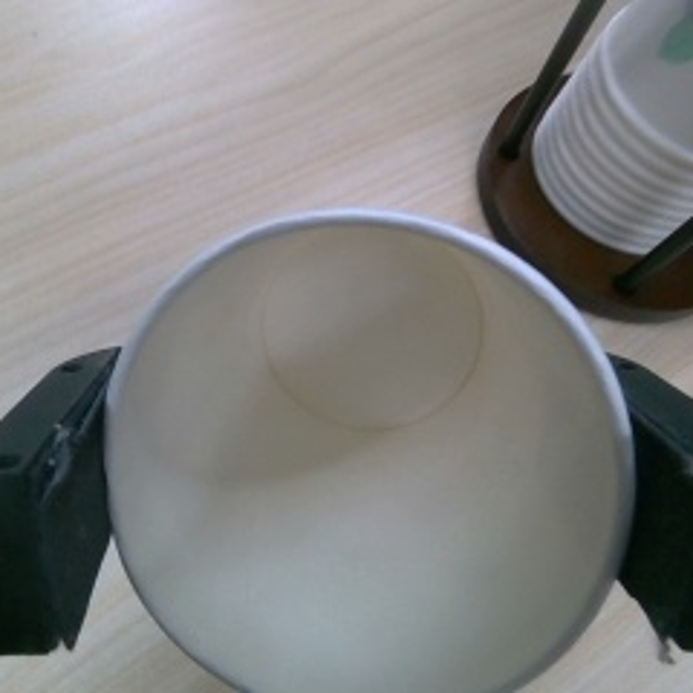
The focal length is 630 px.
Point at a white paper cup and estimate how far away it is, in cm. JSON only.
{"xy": [371, 449], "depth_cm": 12.8}
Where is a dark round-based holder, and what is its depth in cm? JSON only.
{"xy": [576, 261], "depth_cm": 21.9}
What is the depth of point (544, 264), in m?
0.219
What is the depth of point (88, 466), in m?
0.080
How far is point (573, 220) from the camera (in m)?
0.223
